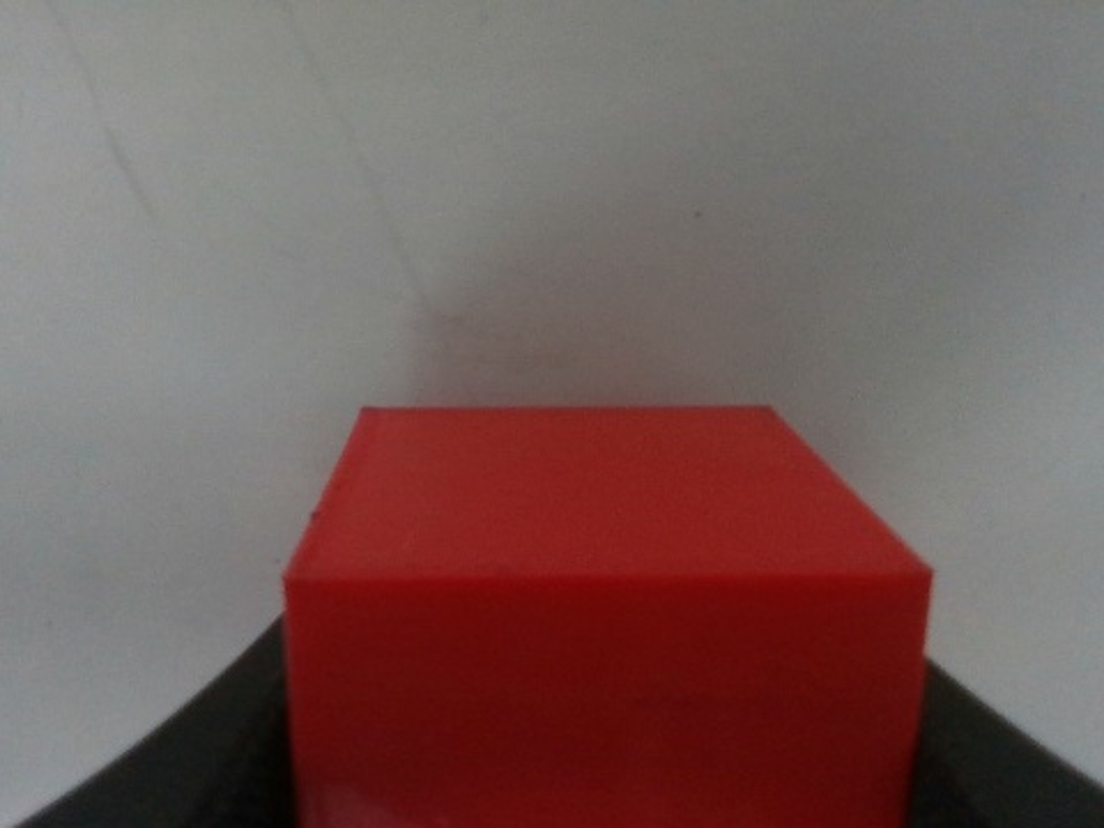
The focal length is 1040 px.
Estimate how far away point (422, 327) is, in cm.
12.6
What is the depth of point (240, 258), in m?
0.123
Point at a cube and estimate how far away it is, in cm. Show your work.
Pixel: (601, 610)
Endpoints: (284, 617), (925, 617)
Size in the image = 925 - 284 = 641 px
Real size ~ 5.1 cm
Depth = focal length * real size / size in the image = 1040 * 5.1 / 641 = 8.3 cm
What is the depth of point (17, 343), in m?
0.123
